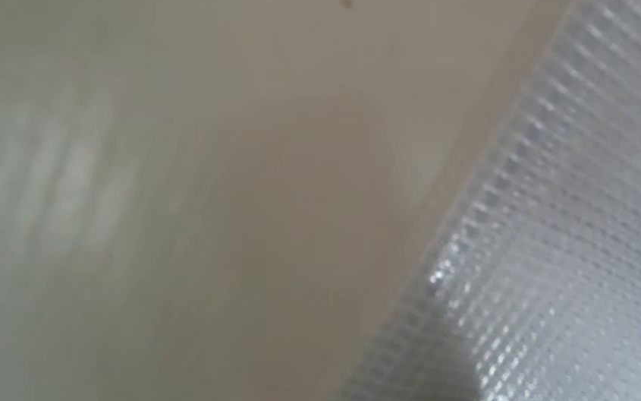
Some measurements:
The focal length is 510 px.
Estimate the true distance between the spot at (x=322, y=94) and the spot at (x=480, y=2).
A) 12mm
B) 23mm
B
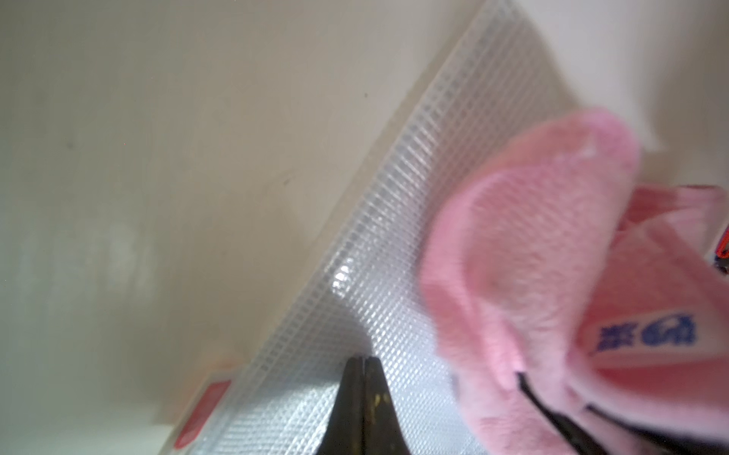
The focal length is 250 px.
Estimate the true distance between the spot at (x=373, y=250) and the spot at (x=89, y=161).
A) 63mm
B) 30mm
A
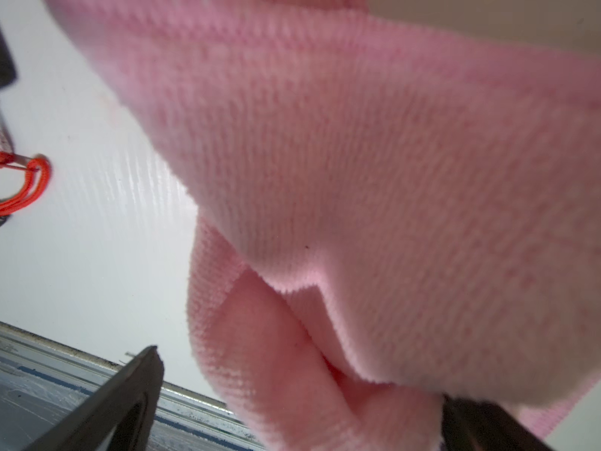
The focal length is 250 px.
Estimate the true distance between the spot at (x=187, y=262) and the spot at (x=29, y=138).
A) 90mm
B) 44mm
A
